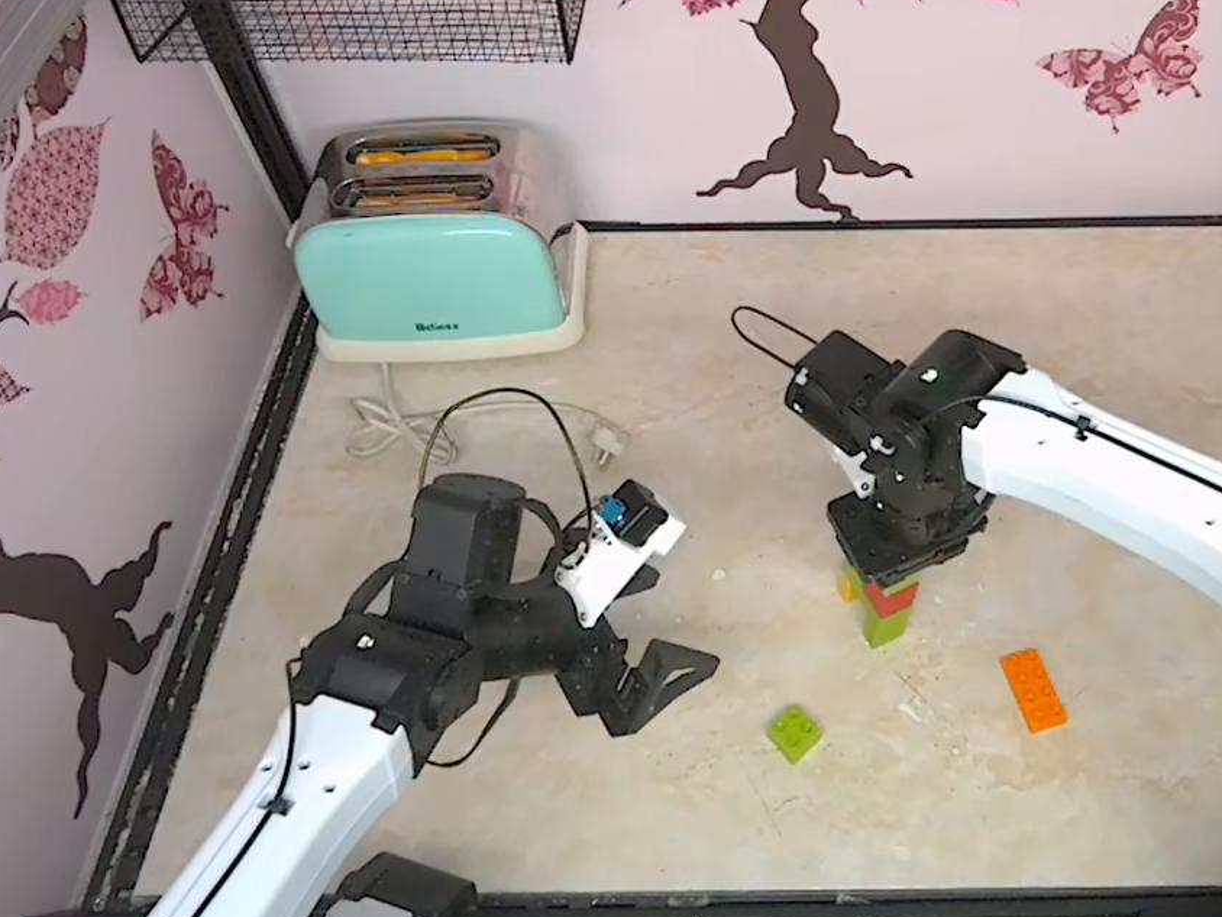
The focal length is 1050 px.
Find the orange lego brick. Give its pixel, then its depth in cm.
(1040, 701), 87.8 cm
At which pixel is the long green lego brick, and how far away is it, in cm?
(885, 633), 90.4 cm
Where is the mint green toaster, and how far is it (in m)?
(443, 226), 1.010 m
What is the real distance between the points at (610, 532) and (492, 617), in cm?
8.8
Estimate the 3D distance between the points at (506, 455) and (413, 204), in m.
0.261
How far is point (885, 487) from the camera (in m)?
0.692
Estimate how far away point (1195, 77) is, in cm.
113.6
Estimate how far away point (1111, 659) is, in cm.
90.7
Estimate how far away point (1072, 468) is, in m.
0.550
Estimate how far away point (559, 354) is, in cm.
111.0
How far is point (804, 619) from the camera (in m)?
0.932
